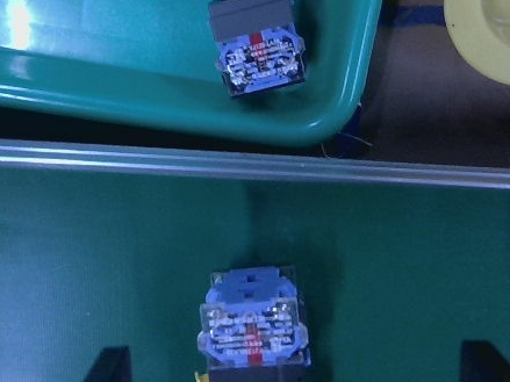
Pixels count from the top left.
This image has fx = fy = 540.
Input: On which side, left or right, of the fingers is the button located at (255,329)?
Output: Left.
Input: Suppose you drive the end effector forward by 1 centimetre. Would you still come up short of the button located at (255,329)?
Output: Yes.
